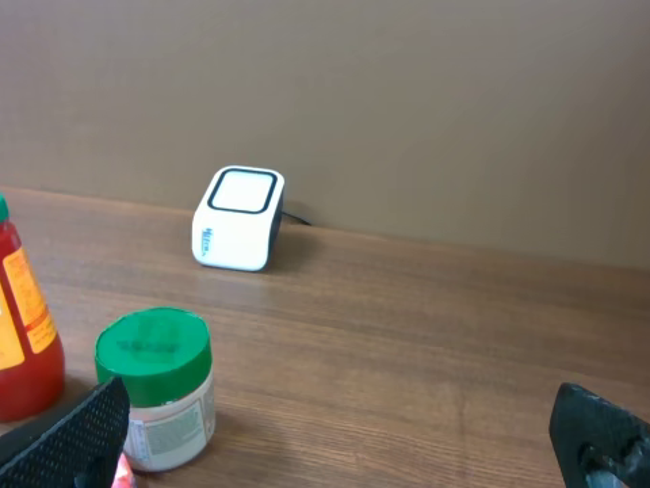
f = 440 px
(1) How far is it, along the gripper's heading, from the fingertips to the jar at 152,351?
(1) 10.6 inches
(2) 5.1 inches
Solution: 2
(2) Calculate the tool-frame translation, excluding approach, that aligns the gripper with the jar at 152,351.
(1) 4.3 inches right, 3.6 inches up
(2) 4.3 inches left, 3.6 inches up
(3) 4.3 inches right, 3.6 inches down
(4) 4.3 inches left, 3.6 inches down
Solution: 4
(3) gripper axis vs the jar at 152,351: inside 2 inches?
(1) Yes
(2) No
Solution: 2
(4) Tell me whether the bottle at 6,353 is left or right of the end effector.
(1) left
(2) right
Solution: 1
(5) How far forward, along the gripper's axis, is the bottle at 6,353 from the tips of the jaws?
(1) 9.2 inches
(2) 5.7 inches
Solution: 2
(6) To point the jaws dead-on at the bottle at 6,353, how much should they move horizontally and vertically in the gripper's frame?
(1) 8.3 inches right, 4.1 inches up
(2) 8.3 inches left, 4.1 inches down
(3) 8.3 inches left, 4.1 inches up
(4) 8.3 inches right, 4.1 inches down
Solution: 2
